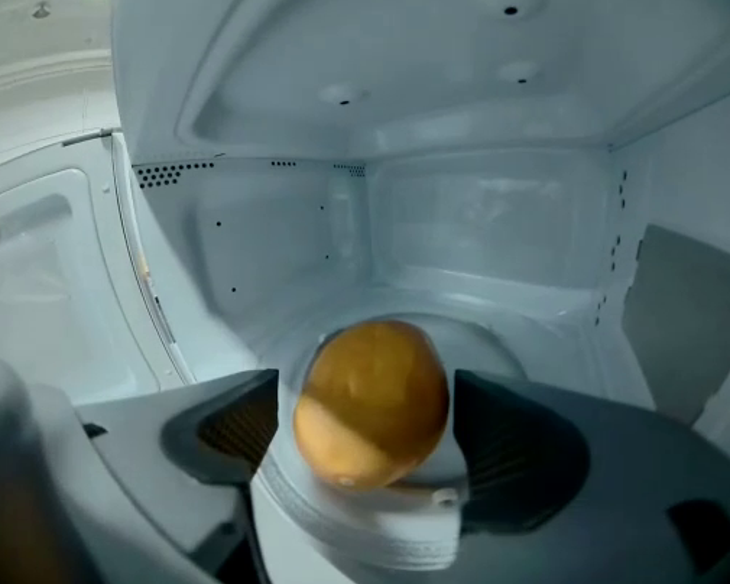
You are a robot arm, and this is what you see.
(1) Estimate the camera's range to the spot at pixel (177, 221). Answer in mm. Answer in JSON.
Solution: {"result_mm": 125}
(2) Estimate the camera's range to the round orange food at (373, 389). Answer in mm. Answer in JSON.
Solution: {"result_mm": 77}
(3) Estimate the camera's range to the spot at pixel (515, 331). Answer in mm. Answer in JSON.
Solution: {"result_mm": 190}
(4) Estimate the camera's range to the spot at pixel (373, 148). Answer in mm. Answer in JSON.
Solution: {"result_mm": 219}
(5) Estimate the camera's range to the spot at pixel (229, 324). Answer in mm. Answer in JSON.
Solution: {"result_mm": 182}
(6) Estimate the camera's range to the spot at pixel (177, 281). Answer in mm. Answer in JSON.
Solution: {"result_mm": 136}
